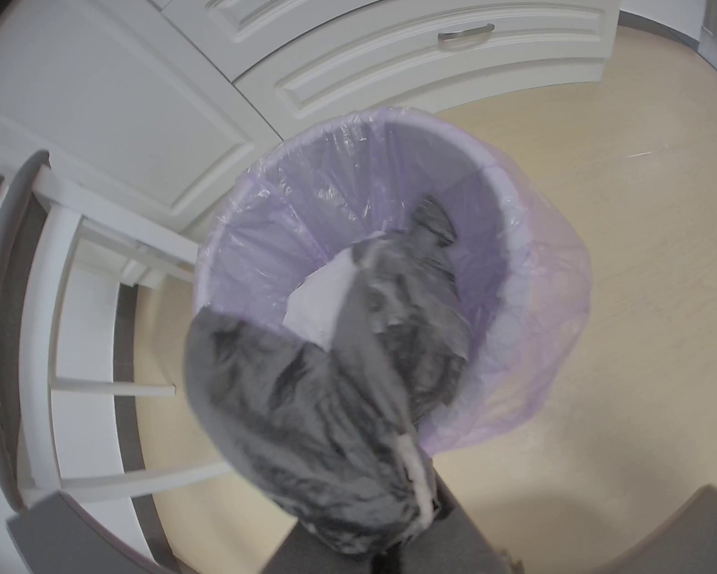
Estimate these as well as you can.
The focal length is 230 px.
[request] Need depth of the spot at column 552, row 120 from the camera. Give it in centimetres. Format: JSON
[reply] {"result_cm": 32.0}
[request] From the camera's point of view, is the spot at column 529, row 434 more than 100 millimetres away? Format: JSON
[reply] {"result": true}
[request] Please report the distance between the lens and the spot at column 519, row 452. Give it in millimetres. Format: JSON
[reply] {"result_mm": 221}
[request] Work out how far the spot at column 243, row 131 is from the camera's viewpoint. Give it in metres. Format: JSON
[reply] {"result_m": 0.400}
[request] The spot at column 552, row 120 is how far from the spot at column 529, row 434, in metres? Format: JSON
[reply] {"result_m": 0.561}
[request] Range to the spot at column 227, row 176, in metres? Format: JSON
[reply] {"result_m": 0.484}
